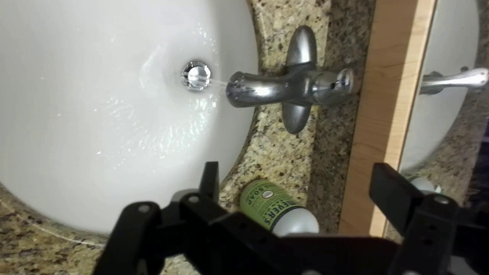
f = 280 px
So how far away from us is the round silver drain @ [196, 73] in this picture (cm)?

Around 51.3 centimeters

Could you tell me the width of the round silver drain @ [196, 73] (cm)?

Around 5.2 centimeters

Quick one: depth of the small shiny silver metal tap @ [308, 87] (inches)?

Around 14.4 inches

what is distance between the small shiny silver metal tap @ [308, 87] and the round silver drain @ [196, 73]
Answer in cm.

Around 23.1 centimeters

